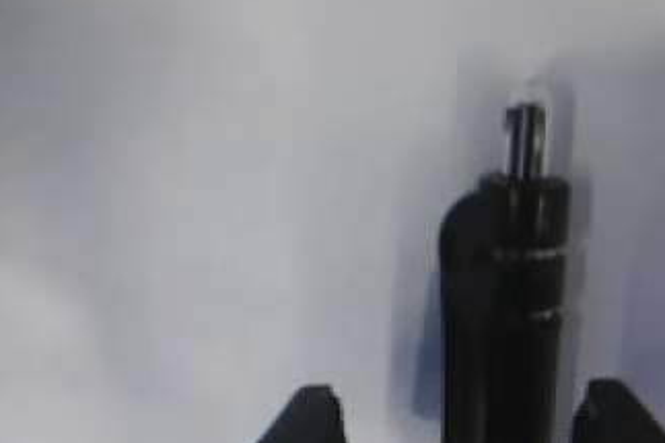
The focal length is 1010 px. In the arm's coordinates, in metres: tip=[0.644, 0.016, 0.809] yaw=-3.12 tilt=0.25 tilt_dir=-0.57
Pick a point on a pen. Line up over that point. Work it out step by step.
Pen: at (505, 233)
Spot straight below the gripper: (457, 394)
Gap right in the image ≈ 0.005 m
Gap up in the image ≈ 0.021 m
Image right, in the arm's axes = (cos(yaw), sin(yaw)) = (cos(-3.12), sin(-3.12)) = (-1.000, -0.022)
Image up, in the arm's axes = (-sin(yaw), cos(yaw)) = (0.022, -1.000)
Move = gap right × image right + gap up × image up = 0.005 × (-1.000, -0.022) + 0.021 × (0.022, -1.000) = (-0.005, -0.021) m
Target = tip + move = (0.644, 0.016) + (-0.005, -0.021) = (0.639, -0.005) m
Length of the move = √((-0.005)² + (-0.021)²) = 0.022 m
Lined up before the move (within 0.02 m)? 0.022 ≥ 0.02, so no
